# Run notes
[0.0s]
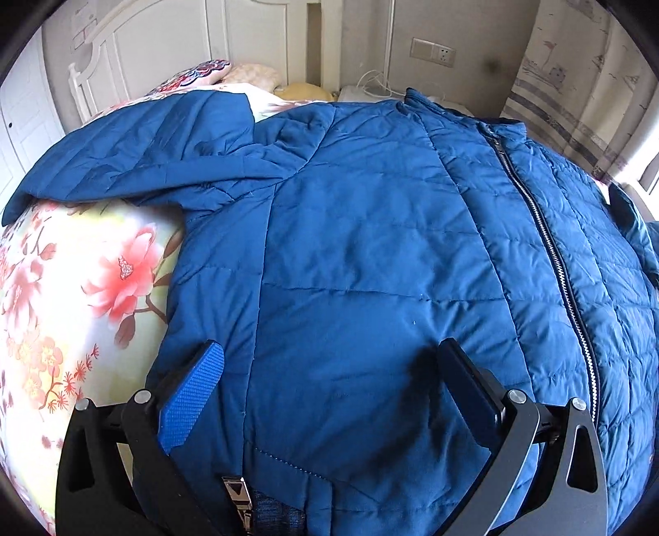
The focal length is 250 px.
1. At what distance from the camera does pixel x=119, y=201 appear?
Roughly 15.0 centimetres
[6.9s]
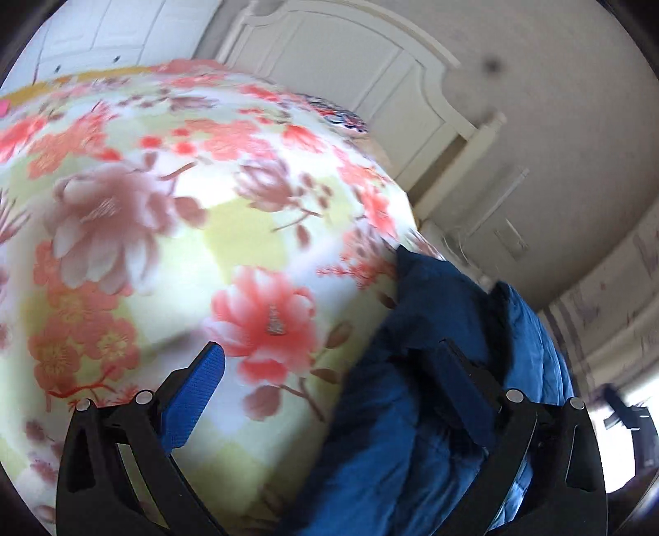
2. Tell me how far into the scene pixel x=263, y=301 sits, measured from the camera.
Roughly 14.9 centimetres
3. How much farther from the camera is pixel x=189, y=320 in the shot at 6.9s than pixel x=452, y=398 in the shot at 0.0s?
2.1 centimetres
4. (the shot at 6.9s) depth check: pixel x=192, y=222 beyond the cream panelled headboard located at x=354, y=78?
No
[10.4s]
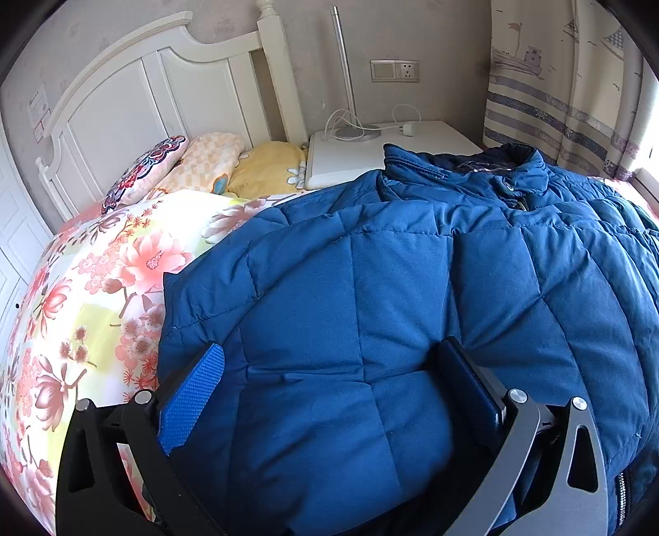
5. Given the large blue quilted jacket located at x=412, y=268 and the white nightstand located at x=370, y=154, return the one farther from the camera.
The white nightstand
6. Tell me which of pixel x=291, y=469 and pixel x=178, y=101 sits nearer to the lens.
Pixel x=291, y=469
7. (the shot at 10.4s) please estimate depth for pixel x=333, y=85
Roughly 66.5 centimetres
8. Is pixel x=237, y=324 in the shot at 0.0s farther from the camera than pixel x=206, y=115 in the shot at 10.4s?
No
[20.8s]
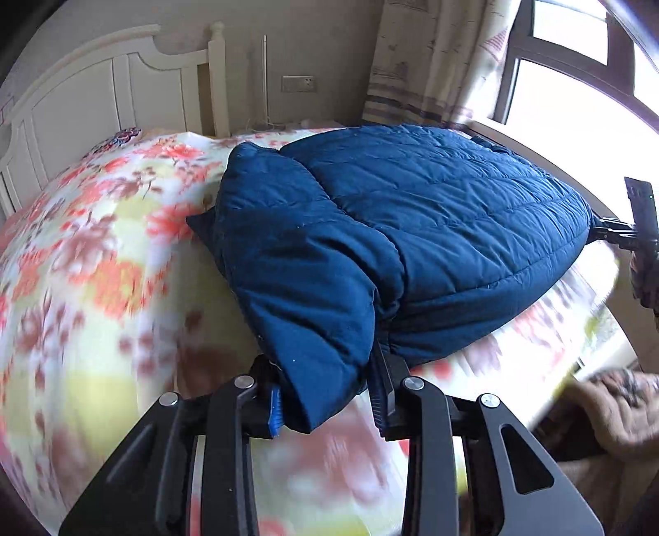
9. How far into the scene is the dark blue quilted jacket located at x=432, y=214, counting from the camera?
Roughly 13.3 centimetres
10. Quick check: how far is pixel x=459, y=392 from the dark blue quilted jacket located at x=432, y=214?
Roughly 11.3 centimetres
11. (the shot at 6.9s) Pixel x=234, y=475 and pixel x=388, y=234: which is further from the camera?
Pixel x=388, y=234
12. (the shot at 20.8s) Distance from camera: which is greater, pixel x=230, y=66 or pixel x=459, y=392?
Pixel x=230, y=66
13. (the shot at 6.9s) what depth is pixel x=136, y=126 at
Roughly 11.7 centimetres
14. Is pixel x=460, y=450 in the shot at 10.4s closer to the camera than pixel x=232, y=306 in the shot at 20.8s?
Yes
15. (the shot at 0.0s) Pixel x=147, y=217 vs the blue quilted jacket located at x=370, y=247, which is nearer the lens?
The blue quilted jacket located at x=370, y=247
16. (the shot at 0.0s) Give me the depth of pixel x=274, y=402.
Roughly 8.7 centimetres
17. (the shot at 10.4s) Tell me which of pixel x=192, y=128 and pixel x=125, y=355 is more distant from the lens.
Pixel x=192, y=128
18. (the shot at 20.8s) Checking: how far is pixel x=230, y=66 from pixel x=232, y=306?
Roughly 110.5 centimetres
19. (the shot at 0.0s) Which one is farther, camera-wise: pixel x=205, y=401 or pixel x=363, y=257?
Pixel x=363, y=257
